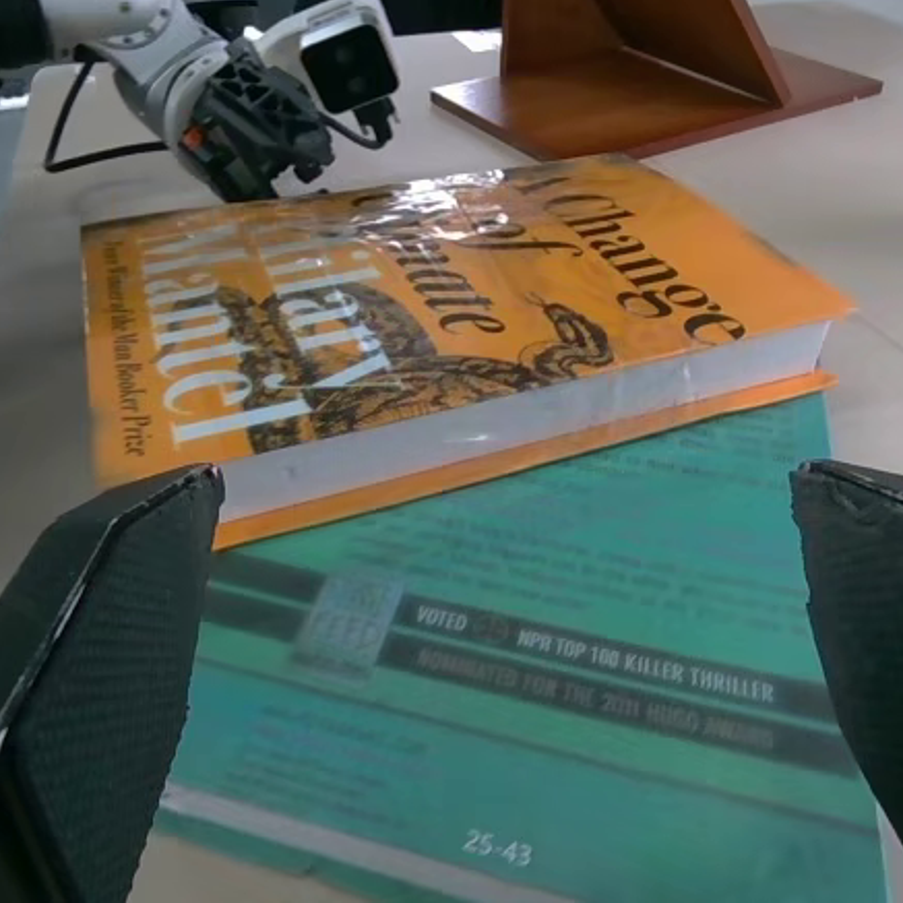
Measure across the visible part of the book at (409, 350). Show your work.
True size ≈ 26.7 cm
Edges: (92, 393), (840, 294)
Size in the image = √((840 − 92)² + (393 − 294)²) = 755 px
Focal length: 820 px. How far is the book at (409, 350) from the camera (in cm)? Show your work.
Distance = focal length × true size / size in the image = 820 × 26.7 / 755 = 29.0 cm
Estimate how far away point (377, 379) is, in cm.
26.1
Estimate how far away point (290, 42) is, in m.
0.394
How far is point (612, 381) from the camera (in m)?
0.267
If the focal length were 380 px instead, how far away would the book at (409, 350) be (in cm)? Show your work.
Distance = focal length × true size / size in the image = 380 × 26.7 / 755 = 13.4 cm
